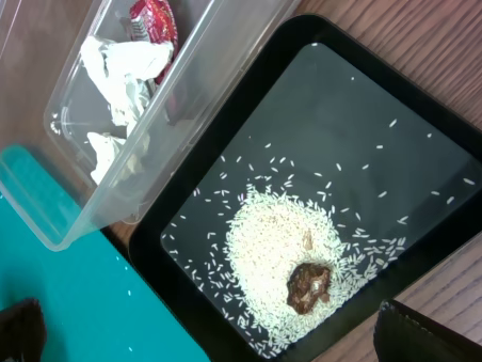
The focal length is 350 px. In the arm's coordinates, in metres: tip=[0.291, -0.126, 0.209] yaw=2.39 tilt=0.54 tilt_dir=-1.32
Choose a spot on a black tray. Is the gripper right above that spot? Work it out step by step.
Black tray: pixel (461, 148)
Spot straight below the gripper: (328, 199)
Error right in the picture: about 0.086 m
Error up in the picture: about 0.042 m
Picture right, in the arm's axes = (cos(yaw), sin(yaw)) = (cos(2.39), sin(2.39)) = (-0.731, 0.683)
Picture up, in the arm's axes = (-sin(yaw), cos(yaw)) = (-0.683, -0.731)
Move = error right * picture right + error up * picture up = 0.086 * (-0.731, 0.683) + 0.042 * (-0.683, -0.731) = (-0.092, 0.028) m
Goal = tip + move = (0.291, -0.126) + (-0.092, 0.028) = (0.199, -0.098) m
Distance to move = sqrt((-0.092)^2 + 0.028^2) = 0.096 m
Lined up (within 0.02 m)? 0.096 >= 0.02, so no
